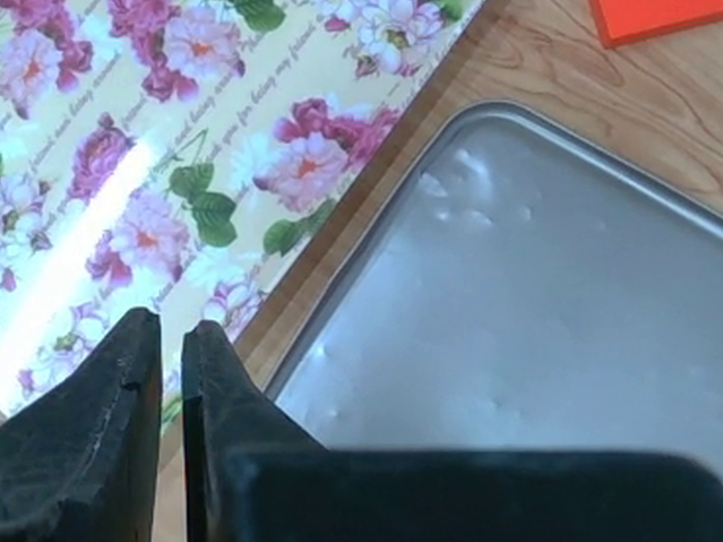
For this image, is the spot at (462,195) less than 50 cm away from the camera? Format: JSON -> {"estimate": true}
Range to the spot at (661,150), in centimetres? Format: JSON -> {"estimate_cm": 33.6}
Has the spot at (670,20) got more than 20 cm of space between it and the camera? Format: JSON -> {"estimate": true}
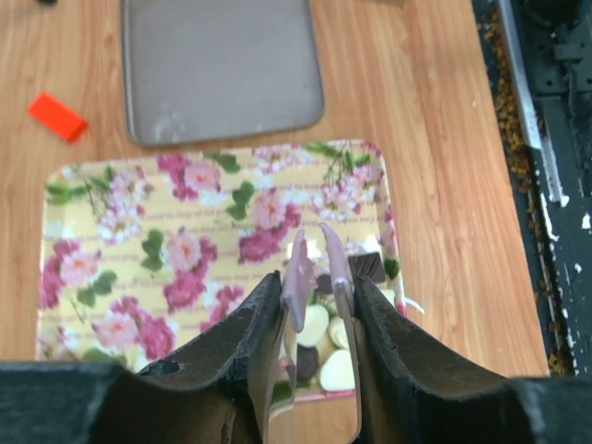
For this image, is the spot at (213,340) less than 5 cm away from the camera? Format: JSON -> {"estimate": false}
Range to the spot at (536,338), in centimetres? Format: JSON -> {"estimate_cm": 35.2}
Has the spot at (342,23) got more than 30 cm of space between it and the camera? Format: JSON -> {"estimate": true}
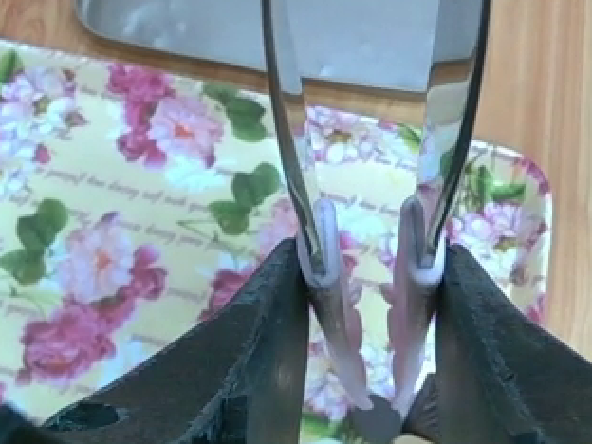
For this image, is the spot at (67,103) less than 80 cm away from the camera? Format: JSON -> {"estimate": true}
Range to the spot at (76,33), in centimetres? Format: JSON -> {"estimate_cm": 38.7}
Has the spot at (376,240) got more than 50 cm of space between it and the camera? Format: JSON -> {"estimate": false}
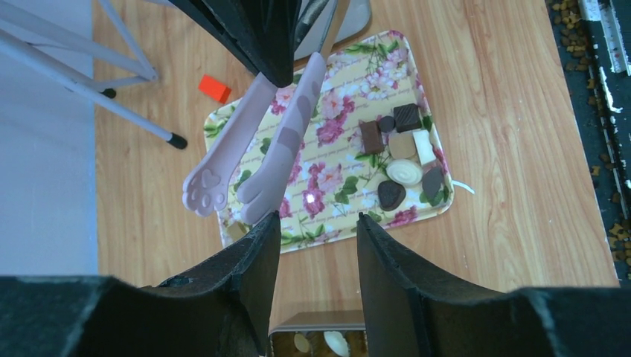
For this image, is the spot at (175,82) less than 100 cm away from the camera? Format: JSON -> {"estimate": true}
Range to the spot at (571,178), in centimetres? Format: JSON -> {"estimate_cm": 29.4}
Has the spot at (109,243) got more than 30 cm of space between it and the camera? Format: JSON -> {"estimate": true}
